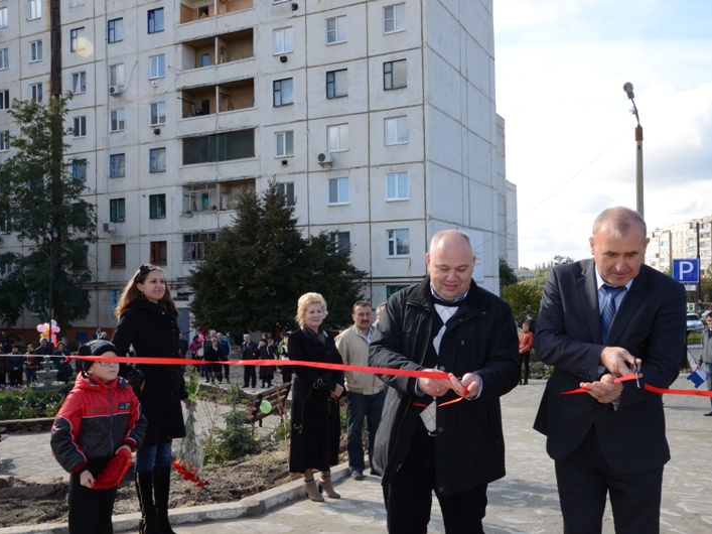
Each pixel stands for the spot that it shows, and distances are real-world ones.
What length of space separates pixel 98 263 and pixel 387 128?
1987 centimetres

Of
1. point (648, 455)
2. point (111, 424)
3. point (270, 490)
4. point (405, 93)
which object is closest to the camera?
point (648, 455)

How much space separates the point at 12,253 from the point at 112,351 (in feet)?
131

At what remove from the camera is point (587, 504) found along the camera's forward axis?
3.78 metres

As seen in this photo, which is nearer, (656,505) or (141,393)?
(656,505)

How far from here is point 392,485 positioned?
13.3 ft

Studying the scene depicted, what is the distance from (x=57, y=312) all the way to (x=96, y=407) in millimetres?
37366

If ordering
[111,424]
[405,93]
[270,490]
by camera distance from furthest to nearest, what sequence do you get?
[405,93], [270,490], [111,424]

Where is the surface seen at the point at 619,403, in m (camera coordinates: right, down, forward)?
(1.30, 0.67, 3.61)

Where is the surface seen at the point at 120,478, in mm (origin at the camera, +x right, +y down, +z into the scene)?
(-1566, 1402, 4788)

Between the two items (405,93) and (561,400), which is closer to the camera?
(561,400)

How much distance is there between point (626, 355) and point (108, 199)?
42.0m

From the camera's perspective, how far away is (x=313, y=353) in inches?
279

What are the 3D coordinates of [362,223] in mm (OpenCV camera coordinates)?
(292, -2146, 35546)

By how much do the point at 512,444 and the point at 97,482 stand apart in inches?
260

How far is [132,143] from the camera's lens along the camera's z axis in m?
41.1

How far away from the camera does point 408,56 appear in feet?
111

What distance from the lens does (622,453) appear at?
11.9 feet

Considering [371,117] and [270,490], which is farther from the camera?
[371,117]

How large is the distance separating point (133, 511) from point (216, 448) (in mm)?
3112

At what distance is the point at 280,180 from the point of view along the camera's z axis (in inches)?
1468

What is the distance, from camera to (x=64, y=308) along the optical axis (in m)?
38.9

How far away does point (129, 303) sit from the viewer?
222 inches
